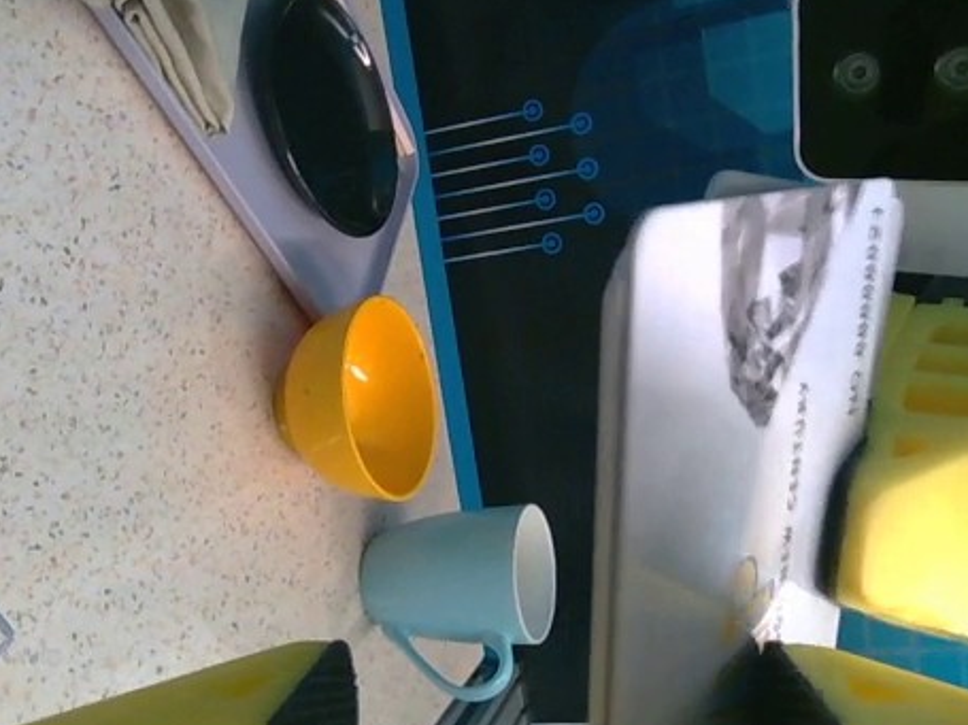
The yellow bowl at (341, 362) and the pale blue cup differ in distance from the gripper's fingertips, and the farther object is the pale blue cup.
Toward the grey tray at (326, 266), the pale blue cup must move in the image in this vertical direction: up.
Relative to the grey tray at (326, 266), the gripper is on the right.
